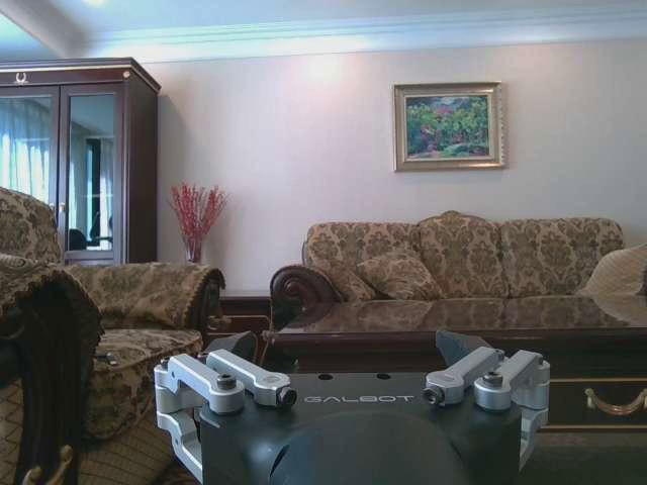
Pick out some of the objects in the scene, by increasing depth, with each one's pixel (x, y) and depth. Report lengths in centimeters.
- floral armchair: [81, 347], 75.8 cm
- dark wooden coffee table: [595, 351], 76.8 cm
- patterned throw pillow: [345, 280], 210.0 cm
- patterned throw pillow: [621, 272], 213.0 cm
- patterned throw pillow: [400, 274], 230.6 cm
- floral sofa: [453, 255], 254.0 cm
- dark wooden cabinet: [78, 136], 265.5 cm
- glass vase: [193, 248], 275.5 cm
- red branch decoration: [196, 210], 282.1 cm
- framed landscape painting: [438, 126], 290.4 cm

